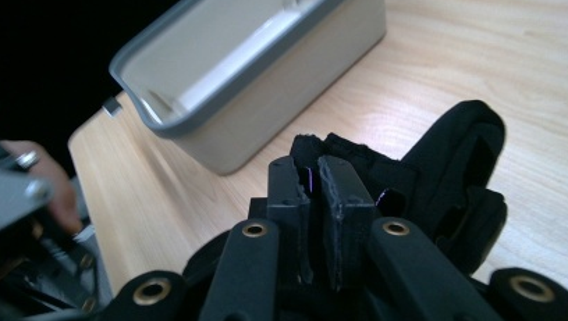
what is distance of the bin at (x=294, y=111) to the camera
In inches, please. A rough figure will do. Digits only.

12

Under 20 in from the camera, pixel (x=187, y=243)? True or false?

true

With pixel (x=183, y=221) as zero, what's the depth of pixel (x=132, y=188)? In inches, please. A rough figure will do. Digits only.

2

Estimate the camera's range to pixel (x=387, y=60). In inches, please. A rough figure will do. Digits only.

12

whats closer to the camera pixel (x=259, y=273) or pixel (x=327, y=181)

pixel (x=259, y=273)

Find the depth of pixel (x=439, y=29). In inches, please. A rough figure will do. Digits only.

12

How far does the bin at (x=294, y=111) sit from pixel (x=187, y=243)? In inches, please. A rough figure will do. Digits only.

6

